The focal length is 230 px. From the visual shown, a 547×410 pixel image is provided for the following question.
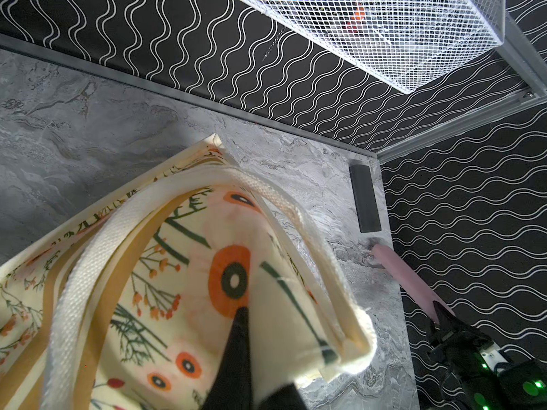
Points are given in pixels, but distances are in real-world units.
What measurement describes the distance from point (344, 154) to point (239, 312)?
72.3 cm

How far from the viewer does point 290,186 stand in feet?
1.909

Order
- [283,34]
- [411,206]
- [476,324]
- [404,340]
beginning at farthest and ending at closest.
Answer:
[411,206]
[404,340]
[476,324]
[283,34]

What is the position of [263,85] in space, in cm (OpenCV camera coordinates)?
(-2.4, -25.3, 50.7)

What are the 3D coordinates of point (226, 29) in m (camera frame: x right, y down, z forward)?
(-0.082, -0.282, 0.378)

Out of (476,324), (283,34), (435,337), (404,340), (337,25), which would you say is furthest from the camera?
(404,340)

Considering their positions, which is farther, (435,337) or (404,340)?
(404,340)

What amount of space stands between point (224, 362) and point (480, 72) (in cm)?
73.4

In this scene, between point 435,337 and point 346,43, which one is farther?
point 435,337

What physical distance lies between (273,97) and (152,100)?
269 mm

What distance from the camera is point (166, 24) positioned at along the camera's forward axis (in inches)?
14.05

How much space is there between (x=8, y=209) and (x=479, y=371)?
797 millimetres

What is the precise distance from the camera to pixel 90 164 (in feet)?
1.164

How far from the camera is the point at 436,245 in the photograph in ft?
2.412

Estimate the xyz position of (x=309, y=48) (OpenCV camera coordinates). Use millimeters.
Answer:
(67, -280, 431)

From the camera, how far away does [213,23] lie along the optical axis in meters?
0.365

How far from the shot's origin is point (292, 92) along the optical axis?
1.768ft

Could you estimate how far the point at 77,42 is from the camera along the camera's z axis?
1.196 ft

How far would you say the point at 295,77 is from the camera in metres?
0.495

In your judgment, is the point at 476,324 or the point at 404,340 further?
the point at 404,340

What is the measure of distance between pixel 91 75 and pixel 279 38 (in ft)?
1.123

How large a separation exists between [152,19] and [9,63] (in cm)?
22.8

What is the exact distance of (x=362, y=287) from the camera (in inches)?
25.87
